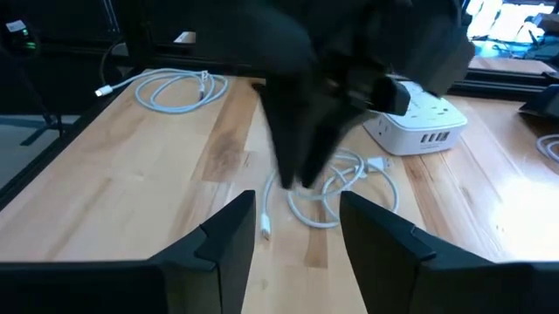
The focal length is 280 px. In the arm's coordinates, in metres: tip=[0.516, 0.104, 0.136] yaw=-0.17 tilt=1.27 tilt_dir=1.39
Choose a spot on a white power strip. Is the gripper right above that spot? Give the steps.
White power strip: at (417, 133)
Where the gripper would land: below the picture
Gap right in the picture ≈ 0.147 m
Gap up in the picture ≈ 0.186 m
Picture right, in the arm's axes = (cos(yaw), sin(yaw)) = (cos(-0.17), sin(-0.17)) = (0.986, -0.169)
Picture up, in the arm's axes = (-sin(yaw), cos(yaw)) = (0.169, 0.986)
Move = gap right × picture right + gap up × picture up = 0.147 × (0.986, -0.169) + 0.186 × (0.169, 0.986) = (0.176, 0.159) m
Target = tip + move = (0.516, 0.104) + (0.176, 0.159) = (0.692, 0.263) m
Distance to move = √(0.176² + 0.159²) = 0.237 m
Lined up (within 0.02 m)? 0.237 ≥ 0.02, so no
